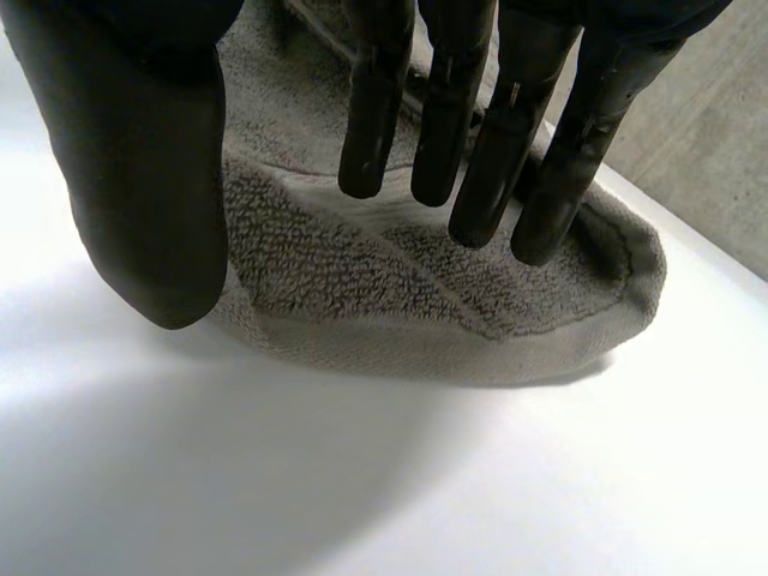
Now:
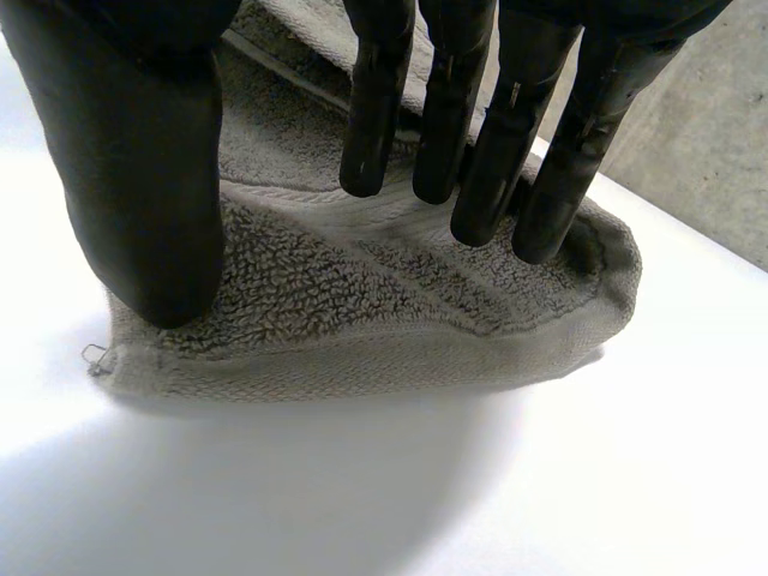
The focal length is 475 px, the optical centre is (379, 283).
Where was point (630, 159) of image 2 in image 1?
[662, 171]
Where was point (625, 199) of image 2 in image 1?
[653, 212]
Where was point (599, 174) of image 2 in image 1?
[629, 184]
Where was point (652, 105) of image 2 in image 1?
[690, 119]
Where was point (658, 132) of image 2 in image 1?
[693, 147]
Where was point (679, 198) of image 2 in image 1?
[707, 215]
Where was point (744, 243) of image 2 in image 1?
[767, 265]
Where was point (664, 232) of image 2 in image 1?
[688, 248]
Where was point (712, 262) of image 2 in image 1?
[732, 281]
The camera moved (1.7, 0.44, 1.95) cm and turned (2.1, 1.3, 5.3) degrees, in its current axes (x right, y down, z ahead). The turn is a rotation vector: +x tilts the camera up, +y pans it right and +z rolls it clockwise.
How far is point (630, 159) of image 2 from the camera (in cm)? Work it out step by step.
Match in image 1: (662, 171)
Lens distortion: small
Corrected for the turn = (662, 171) rotated by (-2.1, -1.3, -5.3) degrees = (635, 166)
Parallax in y = 166 - 159 = 7 px, too small to triangulate
Depth: about 61.7 cm
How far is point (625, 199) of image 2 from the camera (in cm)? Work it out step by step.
Match in image 1: (653, 212)
Lens distortion: small
Corrected for the turn = (653, 212) rotated by (-2.1, -1.3, -5.3) degrees = (631, 206)
Parallax in y = 206 - 199 = 7 px, too small to triangulate
Depth: about 57.0 cm
